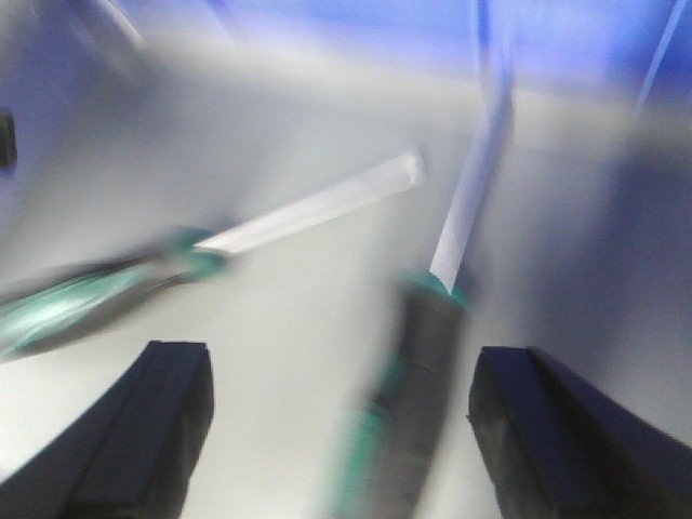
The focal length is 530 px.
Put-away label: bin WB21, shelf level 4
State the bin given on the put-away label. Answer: WB21
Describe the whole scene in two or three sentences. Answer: Two tools that look like screwdrivers, with black and green handles and pale shafts, lie on a light grey surface. Two dark gripper fingers reach in from the bottom corners, and there are blue areas along the top. The image is quite blurry.
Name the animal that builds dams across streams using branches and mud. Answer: beaver
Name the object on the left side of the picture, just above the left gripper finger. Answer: a screwdriver-like tool
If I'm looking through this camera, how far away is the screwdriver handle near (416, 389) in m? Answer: 0.206
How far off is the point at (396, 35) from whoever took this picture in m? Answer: 0.250
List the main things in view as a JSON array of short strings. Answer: ["two screwdriver-like tools with black and green handles", "two dark gripper fingers", "light grey surface", "blue background areas"]
